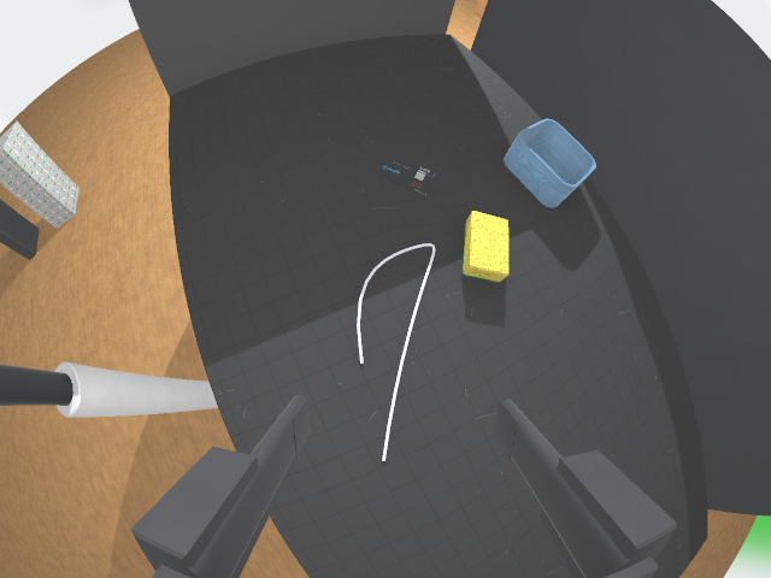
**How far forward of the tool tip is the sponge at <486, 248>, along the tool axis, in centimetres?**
Looks like 24.7 centimetres.

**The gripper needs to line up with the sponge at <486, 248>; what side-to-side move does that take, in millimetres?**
Roughly 121 millimetres right.

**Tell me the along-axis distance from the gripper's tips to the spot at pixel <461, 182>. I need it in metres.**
Something like 0.331 metres.

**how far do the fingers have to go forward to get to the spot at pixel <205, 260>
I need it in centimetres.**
Approximately 22.8 centimetres.

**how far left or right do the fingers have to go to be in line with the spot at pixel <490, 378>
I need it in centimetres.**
Around 12.5 centimetres right.

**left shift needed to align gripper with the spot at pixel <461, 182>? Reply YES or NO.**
NO

